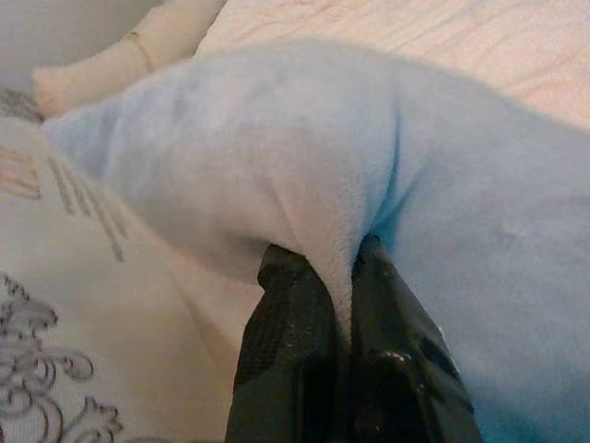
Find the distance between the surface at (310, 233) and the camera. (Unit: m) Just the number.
0.076
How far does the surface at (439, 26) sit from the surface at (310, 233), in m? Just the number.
0.509
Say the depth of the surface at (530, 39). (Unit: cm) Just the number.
38.7
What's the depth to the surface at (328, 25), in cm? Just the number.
66.7
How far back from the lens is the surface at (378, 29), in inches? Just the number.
22.2
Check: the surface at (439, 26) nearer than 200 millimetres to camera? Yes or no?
no
